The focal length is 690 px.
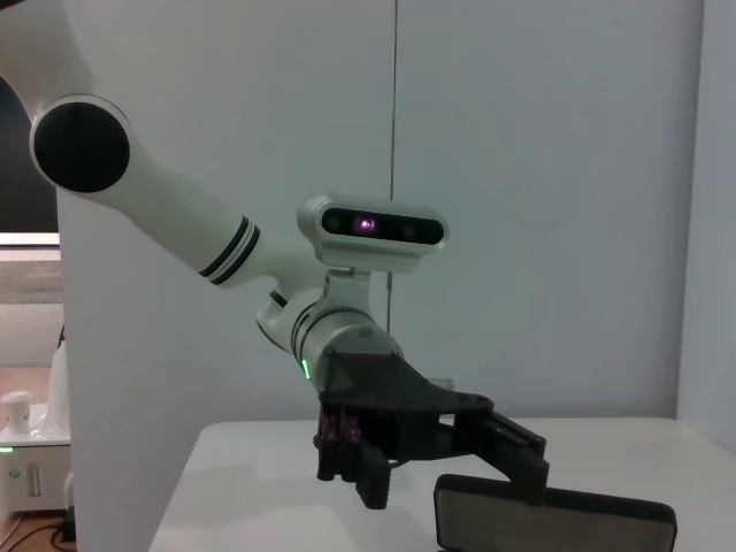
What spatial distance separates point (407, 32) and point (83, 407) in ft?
1.862

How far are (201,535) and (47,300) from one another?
430.1 centimetres

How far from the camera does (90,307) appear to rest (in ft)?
2.608

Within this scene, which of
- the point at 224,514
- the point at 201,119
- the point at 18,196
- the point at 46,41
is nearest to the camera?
the point at 46,41

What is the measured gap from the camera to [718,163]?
79.0cm

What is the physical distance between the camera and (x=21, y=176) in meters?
4.878

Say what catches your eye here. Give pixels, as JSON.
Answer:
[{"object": "case", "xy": [552, 522]}]

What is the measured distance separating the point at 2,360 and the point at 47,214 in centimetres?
181.4

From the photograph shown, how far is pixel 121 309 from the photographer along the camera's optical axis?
2.617 feet

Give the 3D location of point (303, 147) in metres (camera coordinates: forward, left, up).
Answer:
(0.787, 0.082, 0.148)

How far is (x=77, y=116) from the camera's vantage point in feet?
1.399

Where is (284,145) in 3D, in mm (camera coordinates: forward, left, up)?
(784, 103, 150)

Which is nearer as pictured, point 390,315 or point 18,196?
point 390,315

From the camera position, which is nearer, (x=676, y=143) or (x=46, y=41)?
(x=46, y=41)

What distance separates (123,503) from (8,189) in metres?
4.719

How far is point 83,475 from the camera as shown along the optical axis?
0.834 m

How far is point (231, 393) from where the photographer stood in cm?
82.7

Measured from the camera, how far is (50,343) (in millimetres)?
3721
